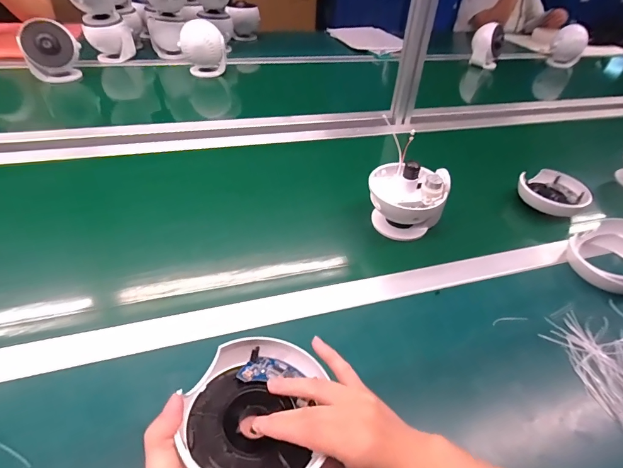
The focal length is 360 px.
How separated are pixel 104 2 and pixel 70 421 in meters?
1.05

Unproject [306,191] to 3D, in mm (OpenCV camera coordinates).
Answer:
(-14, -138, 1159)

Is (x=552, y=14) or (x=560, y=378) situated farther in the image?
(x=552, y=14)

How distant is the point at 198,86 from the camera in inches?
42.32

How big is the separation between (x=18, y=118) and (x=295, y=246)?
1001mm

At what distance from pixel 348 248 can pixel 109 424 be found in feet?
2.91

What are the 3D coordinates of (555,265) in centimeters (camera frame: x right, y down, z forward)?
(37.0, 4.7, 52.2)

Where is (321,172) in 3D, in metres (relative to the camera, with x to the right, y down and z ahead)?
(0.033, -0.190, 1.105)

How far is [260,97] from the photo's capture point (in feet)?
4.74

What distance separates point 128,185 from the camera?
1117 mm

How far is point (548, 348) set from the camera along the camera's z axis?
42.4cm

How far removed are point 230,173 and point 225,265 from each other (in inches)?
12.77

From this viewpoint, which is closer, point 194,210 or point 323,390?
point 323,390

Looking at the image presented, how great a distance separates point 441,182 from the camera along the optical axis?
524mm

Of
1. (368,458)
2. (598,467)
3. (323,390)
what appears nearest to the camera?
(368,458)

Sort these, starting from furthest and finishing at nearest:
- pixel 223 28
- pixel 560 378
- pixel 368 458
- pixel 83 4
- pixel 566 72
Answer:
pixel 566 72 → pixel 223 28 → pixel 83 4 → pixel 560 378 → pixel 368 458

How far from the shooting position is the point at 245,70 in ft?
4.53

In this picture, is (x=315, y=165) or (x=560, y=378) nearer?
(x=560, y=378)

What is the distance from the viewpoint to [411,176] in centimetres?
52.2

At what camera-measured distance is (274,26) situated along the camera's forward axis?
2408mm

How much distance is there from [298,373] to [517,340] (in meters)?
0.29

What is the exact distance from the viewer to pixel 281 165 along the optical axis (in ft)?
3.76

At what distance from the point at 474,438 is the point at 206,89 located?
3.521ft
